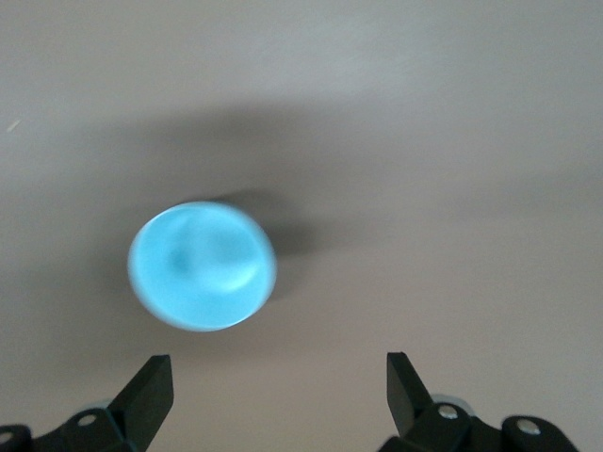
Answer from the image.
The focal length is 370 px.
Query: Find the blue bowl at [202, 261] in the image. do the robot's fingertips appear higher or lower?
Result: The robot's fingertips are lower in the image.
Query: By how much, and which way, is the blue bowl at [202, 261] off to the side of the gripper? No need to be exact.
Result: It's 3 inches to the left.
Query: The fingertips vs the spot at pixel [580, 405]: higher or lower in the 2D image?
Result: In the 2D image, the fingertips appear higher than the spot at pixel [580, 405].
